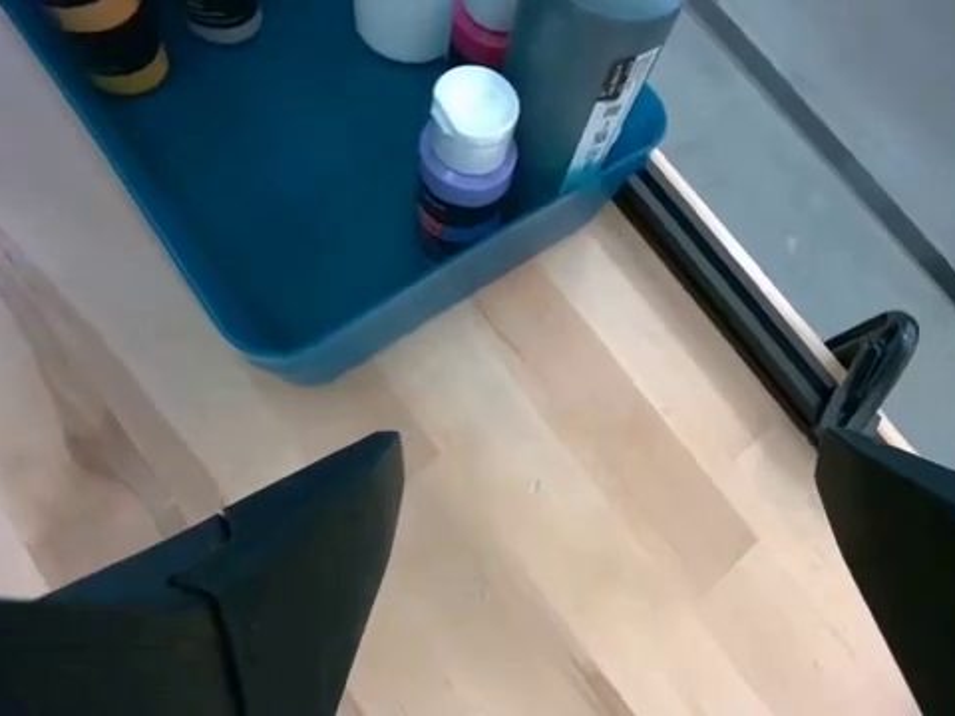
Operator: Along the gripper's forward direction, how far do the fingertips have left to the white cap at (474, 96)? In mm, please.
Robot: about 120 millimeters
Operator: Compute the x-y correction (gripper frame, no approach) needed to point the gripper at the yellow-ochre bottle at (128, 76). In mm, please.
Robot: left by 193 millimeters, up by 70 millimeters
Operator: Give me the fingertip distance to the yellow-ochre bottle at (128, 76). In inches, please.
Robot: about 11.2 inches
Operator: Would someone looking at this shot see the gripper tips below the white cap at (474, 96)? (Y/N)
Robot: Y
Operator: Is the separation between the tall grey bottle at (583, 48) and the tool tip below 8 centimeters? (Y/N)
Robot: N
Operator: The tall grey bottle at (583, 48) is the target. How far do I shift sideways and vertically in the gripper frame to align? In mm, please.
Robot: left by 5 millimeters, up by 73 millimeters
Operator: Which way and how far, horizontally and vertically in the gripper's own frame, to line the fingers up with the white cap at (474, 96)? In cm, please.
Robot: left by 3.9 centimeters, up by 6.0 centimeters
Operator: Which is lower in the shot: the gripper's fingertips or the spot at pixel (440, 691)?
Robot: the spot at pixel (440, 691)
